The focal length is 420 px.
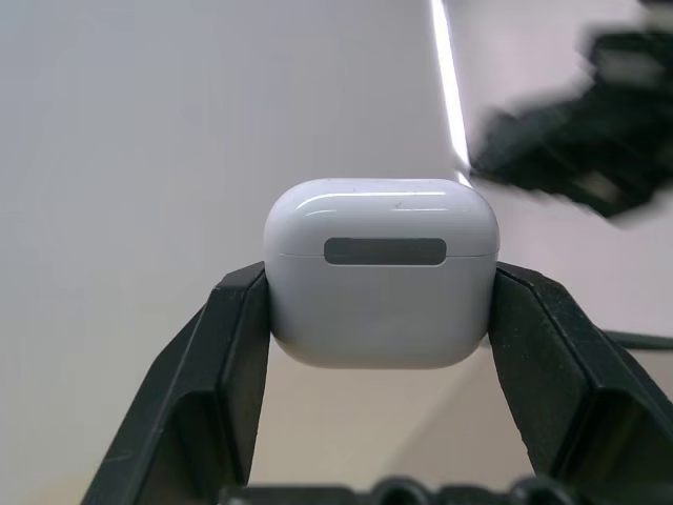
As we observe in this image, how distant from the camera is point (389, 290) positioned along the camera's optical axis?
8.7 centimetres

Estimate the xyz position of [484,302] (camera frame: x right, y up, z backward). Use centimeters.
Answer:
(3.1, -1.0, -8.7)

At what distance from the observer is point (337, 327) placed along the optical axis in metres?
0.088

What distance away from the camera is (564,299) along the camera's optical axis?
0.073 m

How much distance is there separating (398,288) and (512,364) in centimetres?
2.7

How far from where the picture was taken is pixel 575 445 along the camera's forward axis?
0.063 m

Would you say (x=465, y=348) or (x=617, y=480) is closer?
(x=617, y=480)

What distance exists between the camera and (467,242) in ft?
0.271

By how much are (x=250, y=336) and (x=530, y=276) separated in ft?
0.181

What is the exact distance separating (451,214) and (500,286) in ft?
0.065

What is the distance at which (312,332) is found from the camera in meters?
0.089

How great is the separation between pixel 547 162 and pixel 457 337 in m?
0.099

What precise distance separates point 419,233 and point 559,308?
1.12 inches

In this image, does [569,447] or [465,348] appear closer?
[569,447]

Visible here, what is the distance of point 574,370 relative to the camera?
6.1 cm

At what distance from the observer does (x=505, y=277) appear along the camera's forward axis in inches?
3.37

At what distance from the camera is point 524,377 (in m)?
0.075

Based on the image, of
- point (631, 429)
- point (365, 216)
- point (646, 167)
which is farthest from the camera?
point (646, 167)

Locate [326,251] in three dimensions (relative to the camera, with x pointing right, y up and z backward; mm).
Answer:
(-2, 0, -83)

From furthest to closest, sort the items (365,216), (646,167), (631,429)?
(646,167), (365,216), (631,429)

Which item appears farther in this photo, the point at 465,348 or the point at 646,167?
the point at 646,167

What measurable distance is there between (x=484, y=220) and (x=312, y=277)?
36 millimetres

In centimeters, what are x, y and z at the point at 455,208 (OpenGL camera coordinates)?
(2.4, 0.9, -8.2)
